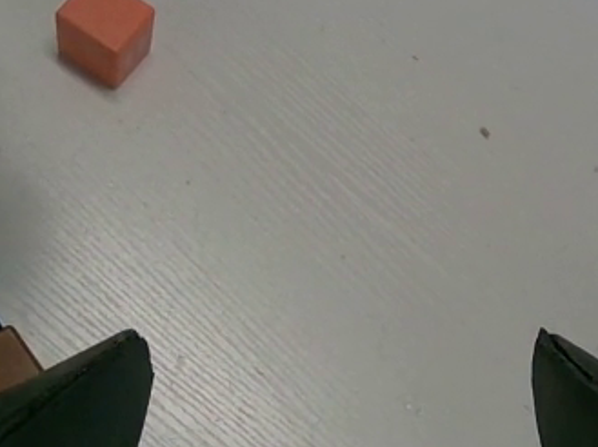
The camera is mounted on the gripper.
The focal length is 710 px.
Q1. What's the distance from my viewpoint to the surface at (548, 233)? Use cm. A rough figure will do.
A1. 37

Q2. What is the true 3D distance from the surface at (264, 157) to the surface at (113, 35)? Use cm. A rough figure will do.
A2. 8

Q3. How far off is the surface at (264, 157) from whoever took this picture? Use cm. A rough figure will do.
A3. 34

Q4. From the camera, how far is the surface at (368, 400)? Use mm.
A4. 312

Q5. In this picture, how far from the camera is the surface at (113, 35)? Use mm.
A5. 311

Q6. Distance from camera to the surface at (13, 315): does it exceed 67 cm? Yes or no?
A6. No

